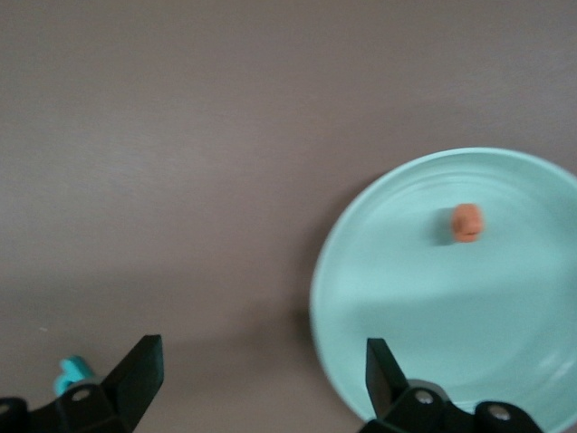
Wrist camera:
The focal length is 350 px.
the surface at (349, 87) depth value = 0.236 m
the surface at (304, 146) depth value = 0.240 m
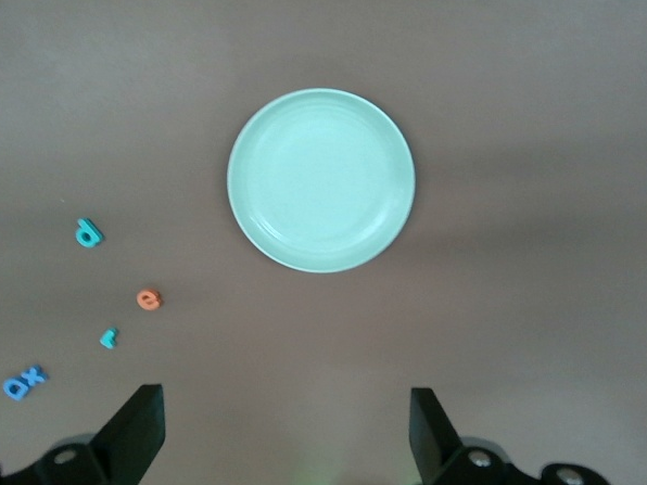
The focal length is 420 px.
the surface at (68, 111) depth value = 0.446 m
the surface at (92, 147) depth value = 0.459 m
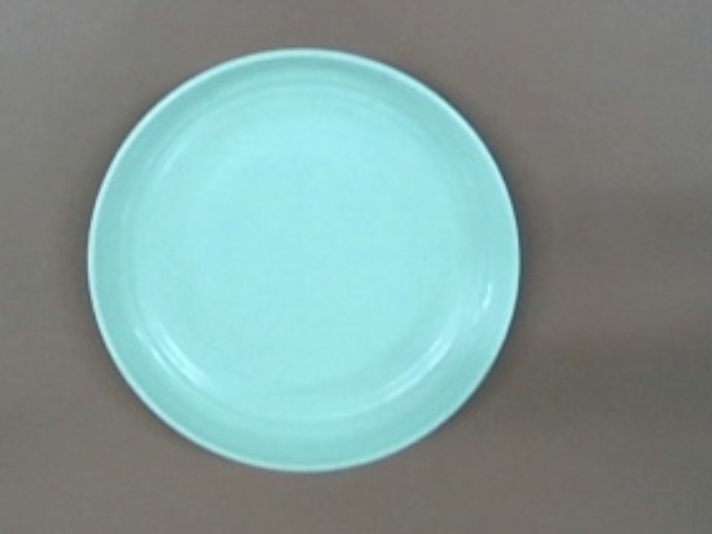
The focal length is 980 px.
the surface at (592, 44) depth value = 0.451 m
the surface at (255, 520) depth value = 0.503 m
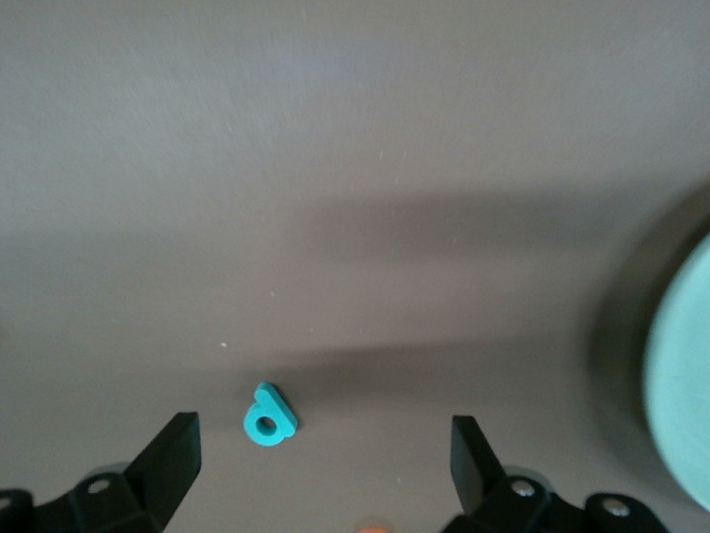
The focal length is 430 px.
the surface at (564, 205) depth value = 0.200 m
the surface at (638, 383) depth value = 0.220 m
